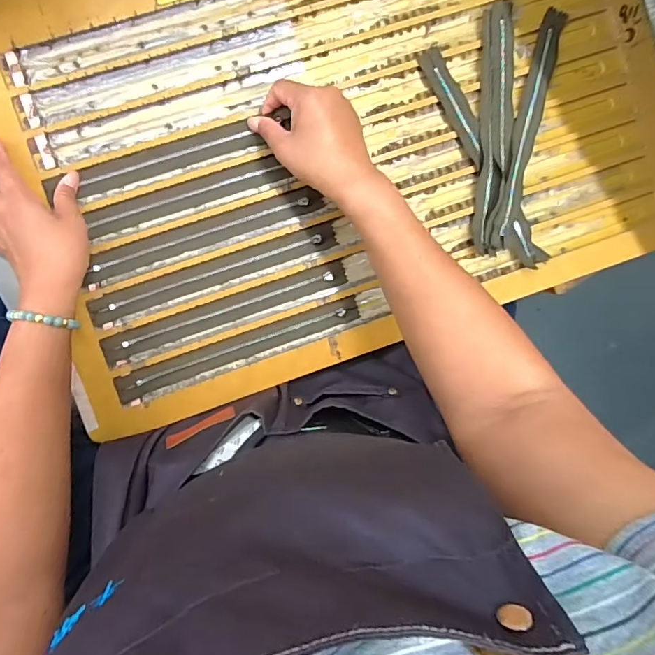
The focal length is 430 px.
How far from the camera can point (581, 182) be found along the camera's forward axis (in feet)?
1.653

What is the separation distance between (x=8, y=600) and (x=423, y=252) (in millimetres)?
361

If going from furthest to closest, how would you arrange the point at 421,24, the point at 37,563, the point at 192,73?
1. the point at 421,24
2. the point at 192,73
3. the point at 37,563

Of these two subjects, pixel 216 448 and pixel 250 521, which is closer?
pixel 250 521

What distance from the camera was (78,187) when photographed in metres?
0.372

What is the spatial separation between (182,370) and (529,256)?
38.9 cm

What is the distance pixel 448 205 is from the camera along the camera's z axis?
18.69 inches

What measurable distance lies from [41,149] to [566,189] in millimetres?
551

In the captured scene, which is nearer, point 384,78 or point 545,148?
point 384,78

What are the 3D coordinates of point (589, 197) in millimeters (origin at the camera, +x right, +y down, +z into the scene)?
(285, -150, 508)

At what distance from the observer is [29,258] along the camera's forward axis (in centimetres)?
32.7

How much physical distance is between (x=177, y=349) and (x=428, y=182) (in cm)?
31.7

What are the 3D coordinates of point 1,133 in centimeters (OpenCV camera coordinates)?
(-30.6, -18.0, 34.2)

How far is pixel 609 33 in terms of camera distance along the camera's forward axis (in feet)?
1.557

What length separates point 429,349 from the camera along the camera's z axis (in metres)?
0.365

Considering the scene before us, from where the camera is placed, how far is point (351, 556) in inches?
8.48

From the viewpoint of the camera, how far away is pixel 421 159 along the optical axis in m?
0.456

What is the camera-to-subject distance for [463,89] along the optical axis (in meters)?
0.448

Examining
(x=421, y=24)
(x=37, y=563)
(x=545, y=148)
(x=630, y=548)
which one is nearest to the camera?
(x=630, y=548)

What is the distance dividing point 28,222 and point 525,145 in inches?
19.65

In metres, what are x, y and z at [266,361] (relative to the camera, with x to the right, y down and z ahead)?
(-0.066, 0.031, 0.457)

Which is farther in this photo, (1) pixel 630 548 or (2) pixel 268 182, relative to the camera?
(2) pixel 268 182

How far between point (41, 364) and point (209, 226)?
194 millimetres
